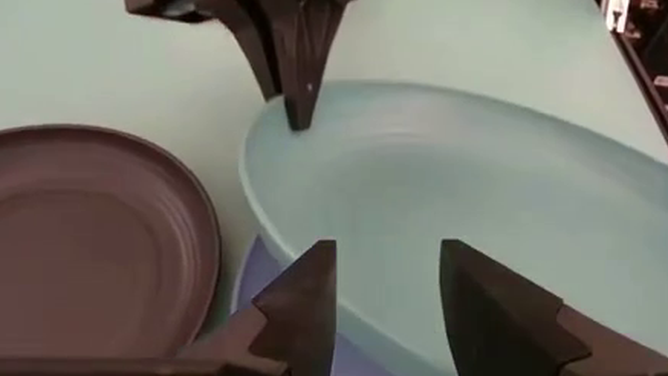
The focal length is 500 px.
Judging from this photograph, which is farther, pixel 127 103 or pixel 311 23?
pixel 127 103

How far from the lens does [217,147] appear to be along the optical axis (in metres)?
0.336

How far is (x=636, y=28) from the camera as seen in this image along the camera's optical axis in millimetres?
596

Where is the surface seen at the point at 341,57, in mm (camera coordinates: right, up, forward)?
(6, 111, 417)

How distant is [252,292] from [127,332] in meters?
0.064

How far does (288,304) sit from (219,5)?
0.208 meters

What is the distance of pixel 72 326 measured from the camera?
0.247 m

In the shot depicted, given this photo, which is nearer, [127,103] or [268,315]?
[268,315]

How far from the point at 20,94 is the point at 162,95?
99 millimetres

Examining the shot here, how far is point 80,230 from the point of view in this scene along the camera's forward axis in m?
0.282

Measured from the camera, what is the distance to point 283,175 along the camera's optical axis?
0.236 m

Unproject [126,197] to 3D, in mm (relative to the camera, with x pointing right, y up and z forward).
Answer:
(-123, -6, 294)

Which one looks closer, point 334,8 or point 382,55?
point 334,8

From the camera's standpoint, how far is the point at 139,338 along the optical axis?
0.805 feet

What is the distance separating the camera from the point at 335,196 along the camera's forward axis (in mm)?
249

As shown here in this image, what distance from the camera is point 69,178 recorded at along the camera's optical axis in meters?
0.293

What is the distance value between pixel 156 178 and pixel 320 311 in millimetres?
238
